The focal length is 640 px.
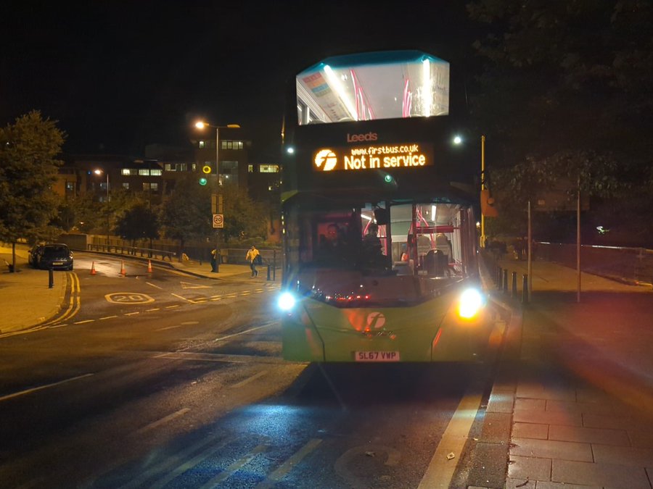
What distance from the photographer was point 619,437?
5917mm

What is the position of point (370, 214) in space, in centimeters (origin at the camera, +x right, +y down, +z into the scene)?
(61, -42, 879)

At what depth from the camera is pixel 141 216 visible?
6137 cm

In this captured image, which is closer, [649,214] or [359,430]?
[359,430]

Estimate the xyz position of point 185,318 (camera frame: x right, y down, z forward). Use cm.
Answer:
(-382, 200, 1737)

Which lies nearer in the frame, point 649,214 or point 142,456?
point 142,456

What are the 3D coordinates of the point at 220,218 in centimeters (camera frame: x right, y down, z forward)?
(-571, -142, 3472)

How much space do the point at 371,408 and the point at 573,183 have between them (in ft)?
25.6

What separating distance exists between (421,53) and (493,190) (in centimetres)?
554

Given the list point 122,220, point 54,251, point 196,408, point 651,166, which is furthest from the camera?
point 122,220

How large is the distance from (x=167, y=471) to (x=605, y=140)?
9171 mm

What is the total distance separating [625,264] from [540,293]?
27.2 feet

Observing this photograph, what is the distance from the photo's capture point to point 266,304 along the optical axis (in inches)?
817

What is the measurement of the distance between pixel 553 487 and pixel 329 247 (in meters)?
4.88

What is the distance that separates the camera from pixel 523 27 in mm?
10220

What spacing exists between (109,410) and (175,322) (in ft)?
29.0

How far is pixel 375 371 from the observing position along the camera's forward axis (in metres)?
10.3

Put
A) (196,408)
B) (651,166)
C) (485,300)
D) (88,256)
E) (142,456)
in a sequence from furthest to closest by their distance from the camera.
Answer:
(88,256)
(651,166)
(485,300)
(196,408)
(142,456)

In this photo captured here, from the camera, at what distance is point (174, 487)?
5.13 metres

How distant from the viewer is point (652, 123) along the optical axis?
407 inches

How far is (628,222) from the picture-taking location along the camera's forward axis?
1285 inches

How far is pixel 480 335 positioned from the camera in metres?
8.89

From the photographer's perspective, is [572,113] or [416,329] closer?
[416,329]
